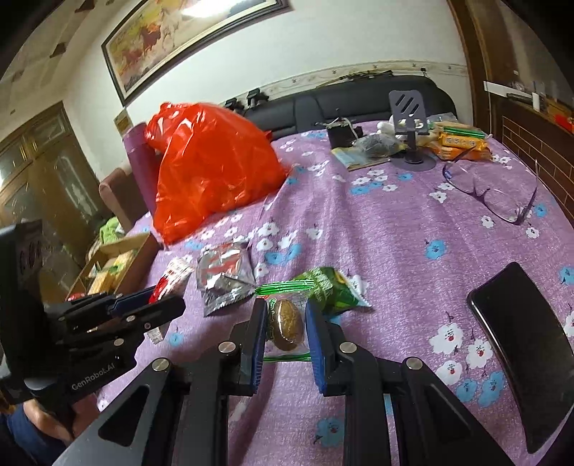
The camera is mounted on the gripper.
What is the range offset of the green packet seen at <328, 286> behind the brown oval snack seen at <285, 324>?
4.2 centimeters.
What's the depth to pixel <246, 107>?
143.2 centimeters.
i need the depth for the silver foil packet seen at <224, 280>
20.5 centimeters.
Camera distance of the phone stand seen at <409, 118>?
26.4 centimeters.
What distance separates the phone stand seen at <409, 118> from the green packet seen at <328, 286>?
30.7 centimeters.
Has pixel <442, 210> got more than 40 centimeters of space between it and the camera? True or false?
False.
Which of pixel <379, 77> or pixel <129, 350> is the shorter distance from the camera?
Pixel <129, 350>.
